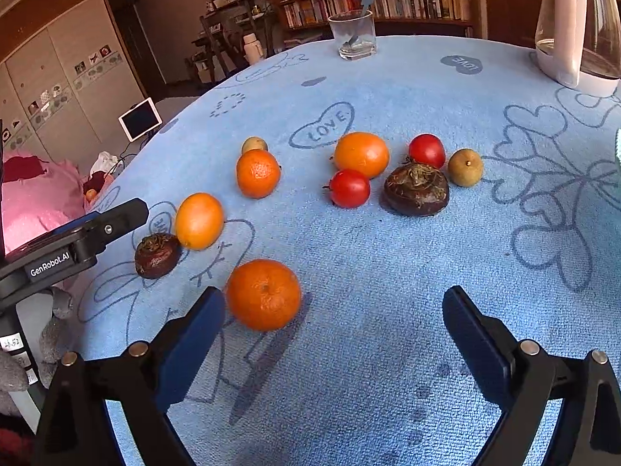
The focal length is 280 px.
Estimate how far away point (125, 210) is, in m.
0.144
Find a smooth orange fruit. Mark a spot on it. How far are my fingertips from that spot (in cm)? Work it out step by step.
Where the fingertips would meet: at (333, 289), depth ≈ 12.9 cm
Smooth orange fruit: at (261, 291), depth ≈ 13.2 cm
Ahead = object depth - fingertip depth = 13.2 - 12.9 = 0.3 cm
Right of the fingertips ≈ -3.5 cm
Down from the fingertips ≈ 0.3 cm
Distance = sqrt(ahead^2 + right^2 + down^2) = sqrt(0.3^2 + (-3.5)^2 + 0.3^2) = 3.5 cm
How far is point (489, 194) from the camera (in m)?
0.176
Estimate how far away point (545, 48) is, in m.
0.268
